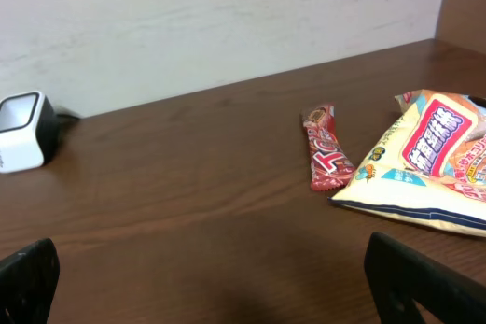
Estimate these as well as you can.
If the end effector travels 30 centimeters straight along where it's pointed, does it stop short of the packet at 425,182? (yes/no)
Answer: no
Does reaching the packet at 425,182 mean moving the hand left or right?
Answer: right
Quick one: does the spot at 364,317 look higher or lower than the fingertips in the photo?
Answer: lower
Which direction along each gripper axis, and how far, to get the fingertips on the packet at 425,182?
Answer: right by 18.7 centimeters / down by 5.7 centimeters / forward by 15.4 centimeters
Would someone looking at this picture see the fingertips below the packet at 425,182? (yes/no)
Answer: yes
